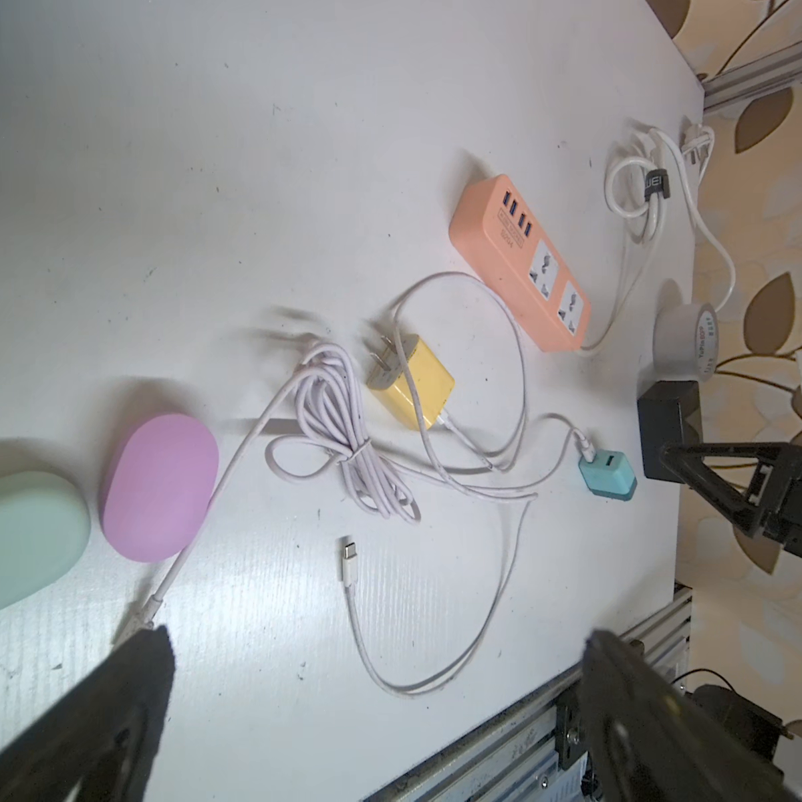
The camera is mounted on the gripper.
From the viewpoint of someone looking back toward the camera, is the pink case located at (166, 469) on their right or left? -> right
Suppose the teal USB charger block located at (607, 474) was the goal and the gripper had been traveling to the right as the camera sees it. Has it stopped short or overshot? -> stopped short
